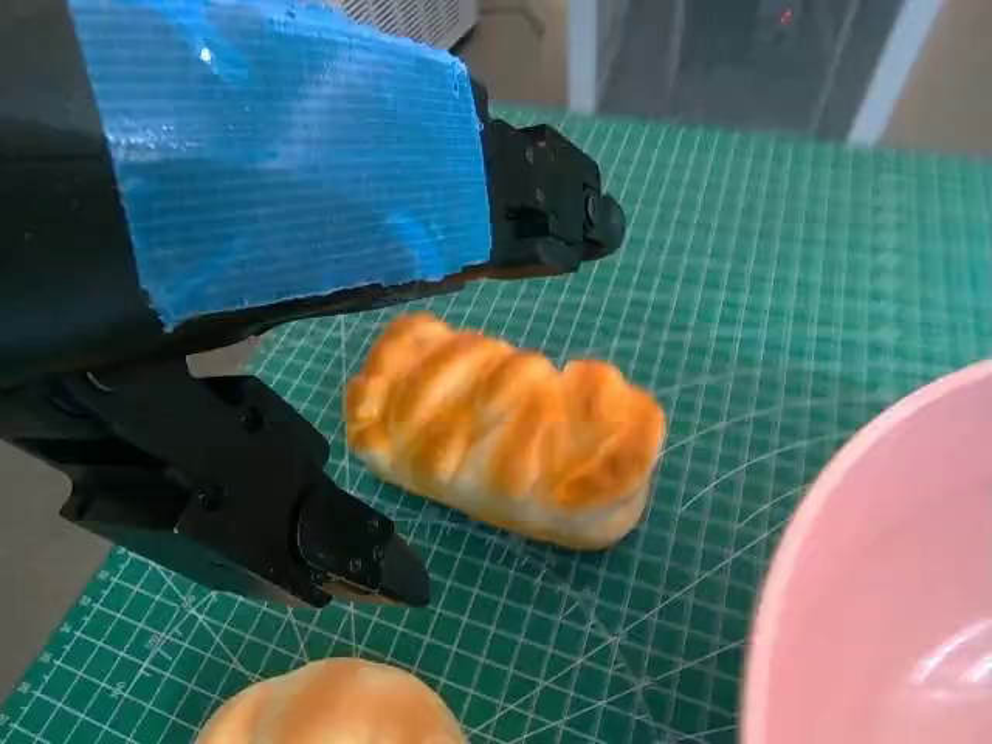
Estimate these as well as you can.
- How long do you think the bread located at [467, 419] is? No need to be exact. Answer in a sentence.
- A ruler laid along the bread located at [467, 419] would read about 11 cm.
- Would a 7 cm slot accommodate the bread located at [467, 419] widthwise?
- Yes.
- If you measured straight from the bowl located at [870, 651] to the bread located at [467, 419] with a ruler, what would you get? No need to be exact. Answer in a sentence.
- The bowl located at [870, 651] and the bread located at [467, 419] are 13 cm apart.
